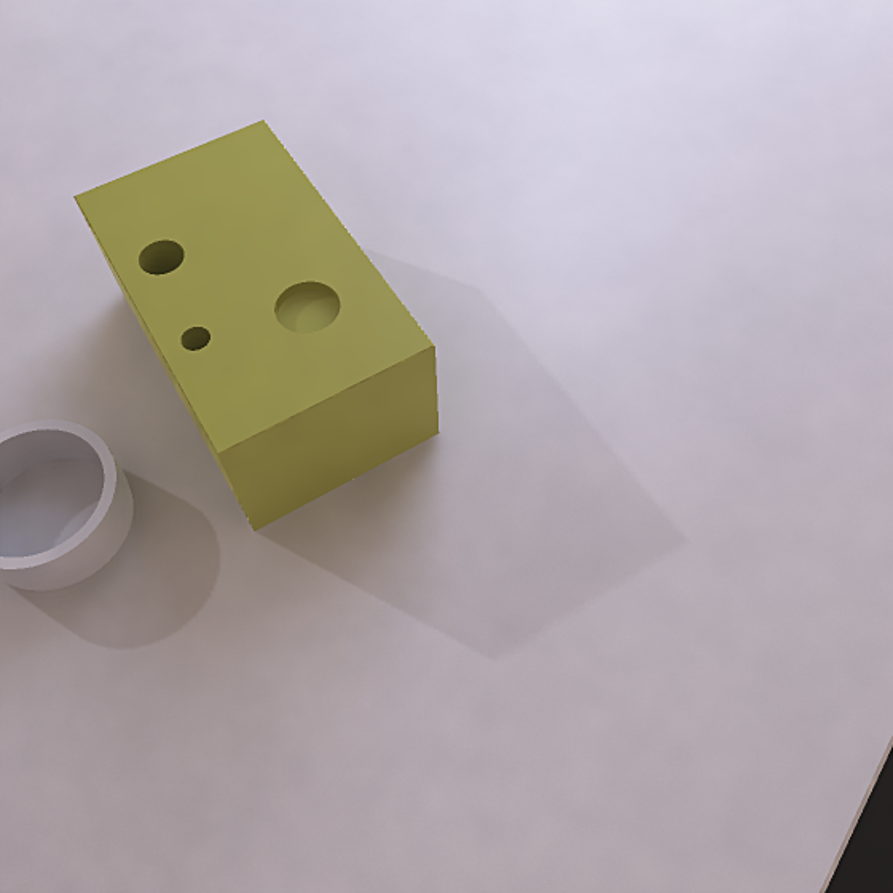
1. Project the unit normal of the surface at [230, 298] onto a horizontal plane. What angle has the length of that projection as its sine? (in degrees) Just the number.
0
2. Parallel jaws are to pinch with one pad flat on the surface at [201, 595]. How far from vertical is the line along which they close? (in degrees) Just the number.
0
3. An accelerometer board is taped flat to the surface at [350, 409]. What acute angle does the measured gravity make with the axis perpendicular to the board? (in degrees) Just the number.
90
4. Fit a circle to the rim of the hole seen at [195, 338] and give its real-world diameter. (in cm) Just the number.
1
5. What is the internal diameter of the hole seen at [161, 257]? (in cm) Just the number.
2
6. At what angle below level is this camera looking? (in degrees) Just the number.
60
